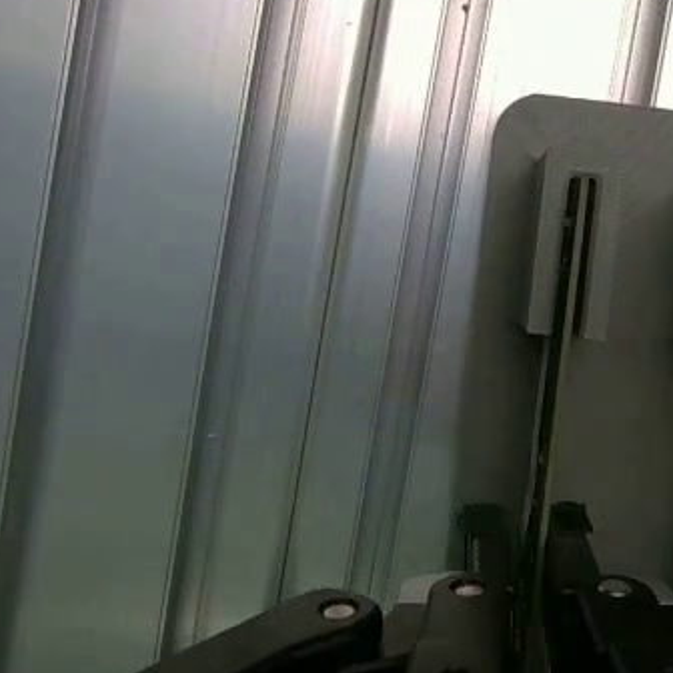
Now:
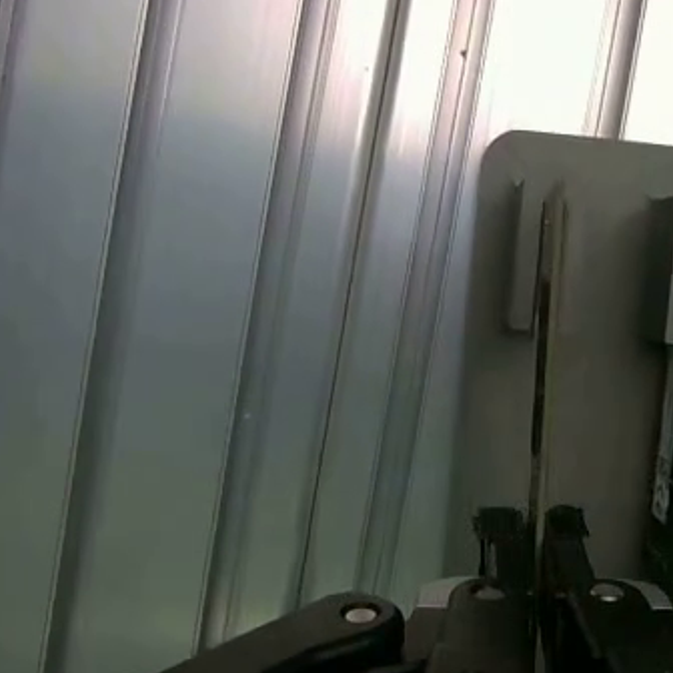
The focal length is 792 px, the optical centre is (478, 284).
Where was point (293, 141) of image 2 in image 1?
[263, 112]
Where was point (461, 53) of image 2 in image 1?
[463, 7]
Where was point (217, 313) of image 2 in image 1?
[172, 317]
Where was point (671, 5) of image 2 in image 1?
out of view
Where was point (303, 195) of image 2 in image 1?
[275, 176]
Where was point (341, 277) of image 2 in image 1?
[320, 274]
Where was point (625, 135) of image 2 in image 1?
[659, 104]
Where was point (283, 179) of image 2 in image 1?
[251, 157]
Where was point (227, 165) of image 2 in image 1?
[184, 140]
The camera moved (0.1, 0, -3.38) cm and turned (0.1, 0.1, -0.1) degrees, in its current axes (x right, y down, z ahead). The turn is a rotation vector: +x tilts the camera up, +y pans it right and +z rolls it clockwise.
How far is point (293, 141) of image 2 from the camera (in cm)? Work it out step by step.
In image 1: (263, 112)
Lens distortion: small
With the camera's turn undone = (263, 112) rotated by (-0.1, -0.1, 0.1) degrees = (262, 113)
Parallax in x = 262 - 293 = -31 px
Pixels from centre = 262 - 478 = -216 px
Depth = (focal length * move right - pixels from centre * move ahead) / parallax = (792 * 0.1 - (-216) * (-3.38)) / (-31) = (79.2 - 730.08) / (-31) = -650.88 / (-31) = 21.0 cm
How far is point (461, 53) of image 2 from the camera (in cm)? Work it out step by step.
In image 1: (463, 7)
Lens distortion: small
With the camera's turn undone = (463, 7) rotated by (-0.1, -0.1, 0.1) degrees = (462, 9)
Parallax in y = 9 - 53 = -44 px
Pixels from centre = 9 - 284 = -275 px
Depth = (focal length * move down - pixels from centre * move ahead) / parallax = (792 * 0 - (-275) * (-3.38)) / (-44) = (0 - 929.5) / (-44) = -929.5 / (-44) = 21.1 cm
